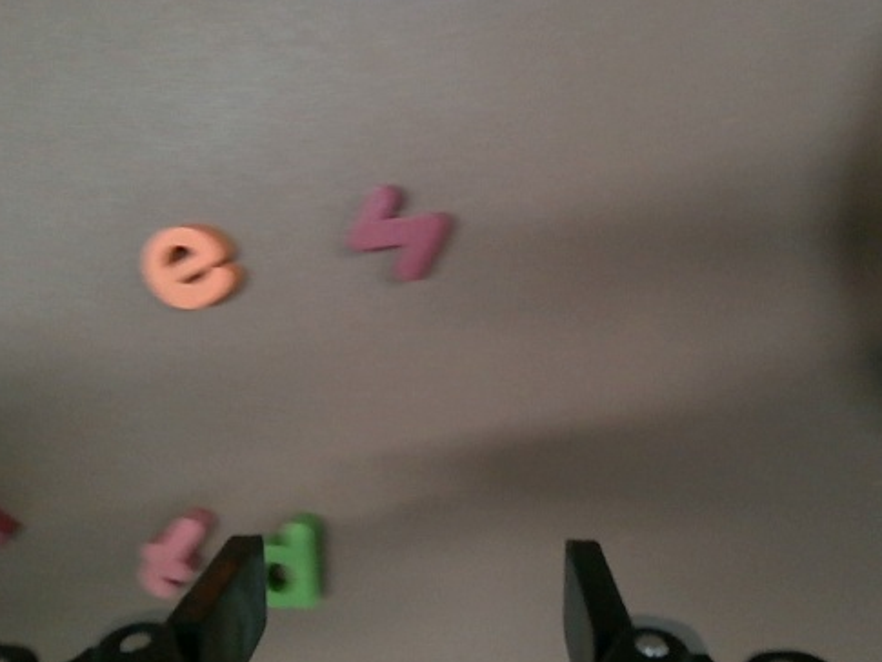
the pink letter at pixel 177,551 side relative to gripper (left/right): Left.
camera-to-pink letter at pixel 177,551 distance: 23.6 cm.
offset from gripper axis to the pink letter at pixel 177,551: Left: 8.6 cm, down: 2.9 cm.
